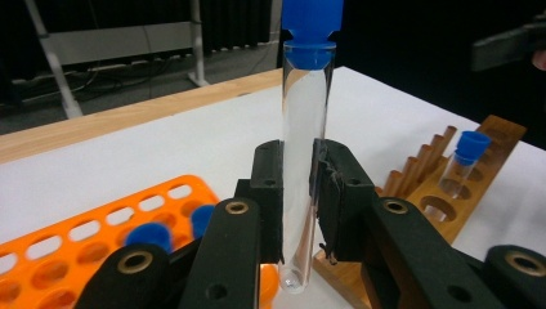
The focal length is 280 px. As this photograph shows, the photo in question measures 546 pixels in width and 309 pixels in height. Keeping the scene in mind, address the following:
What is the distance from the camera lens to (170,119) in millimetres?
392

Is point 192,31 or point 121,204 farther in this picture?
point 192,31

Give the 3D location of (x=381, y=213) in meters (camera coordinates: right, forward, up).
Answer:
(0.027, 0.069, -0.014)

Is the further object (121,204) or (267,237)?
(121,204)

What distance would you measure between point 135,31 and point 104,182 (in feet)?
4.937

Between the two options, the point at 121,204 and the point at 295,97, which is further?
the point at 121,204

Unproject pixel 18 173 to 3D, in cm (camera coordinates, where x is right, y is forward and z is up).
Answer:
(-26.2, 28.5, -1.9)

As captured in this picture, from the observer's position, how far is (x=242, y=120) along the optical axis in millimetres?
408

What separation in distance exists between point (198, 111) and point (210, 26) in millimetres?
2062

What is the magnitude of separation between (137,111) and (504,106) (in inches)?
35.76

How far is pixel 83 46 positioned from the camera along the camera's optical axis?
1.396m

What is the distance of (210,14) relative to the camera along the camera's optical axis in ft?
7.063

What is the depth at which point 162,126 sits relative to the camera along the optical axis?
14.76 inches

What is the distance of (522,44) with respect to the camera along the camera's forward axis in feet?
0.784

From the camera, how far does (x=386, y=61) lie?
1033 mm

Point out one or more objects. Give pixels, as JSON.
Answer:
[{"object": "clear test tube", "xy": [303, 116]}]

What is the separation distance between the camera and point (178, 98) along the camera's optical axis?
48.2 centimetres
